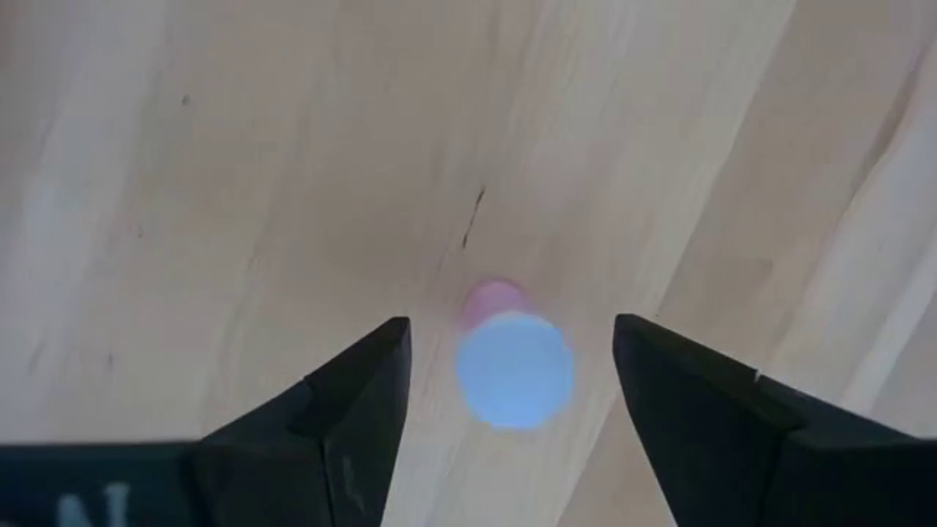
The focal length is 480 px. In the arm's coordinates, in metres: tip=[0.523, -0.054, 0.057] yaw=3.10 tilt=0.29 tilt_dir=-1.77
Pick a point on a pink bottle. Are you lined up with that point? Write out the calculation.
Pink bottle: at (510, 356)
Where the gripper would land: (512, 344)
Offset right in the image ≈ -0.001 m
Offset up in the image ≈ -0.002 m
Image right, in the arm's axes = (cos(yaw), sin(yaw)) = (cos(3.10), sin(3.10)) = (-0.999, 0.042)
Image up, in the arm's axes = (-sin(yaw), cos(yaw)) = (-0.042, -0.999)
Move = offset right × image right + offset up × image up = -0.001 × (-0.999, 0.042) + (-0.002) × (-0.042, -0.999) = (0.001, 0.002) m
Goal = tip + move = (0.523, -0.054) + (0.001, 0.002) = (0.524, -0.052) m
Length of the move = √(0.001² + 0.002²) = 0.002 m
Lined up (within 0.02 m)? 0.002 < 0.02, so yes
